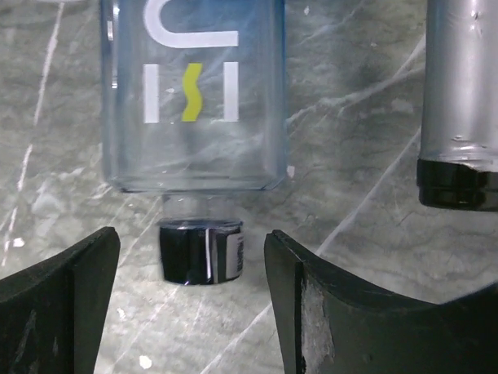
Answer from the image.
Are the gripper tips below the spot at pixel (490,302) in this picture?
No.
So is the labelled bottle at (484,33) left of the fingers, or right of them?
Measured against the claw, the labelled bottle at (484,33) lies right.
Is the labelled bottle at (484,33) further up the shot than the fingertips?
Yes.
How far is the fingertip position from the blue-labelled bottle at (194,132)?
From the fingertips, the distance to the blue-labelled bottle at (194,132) comes to 54 mm.
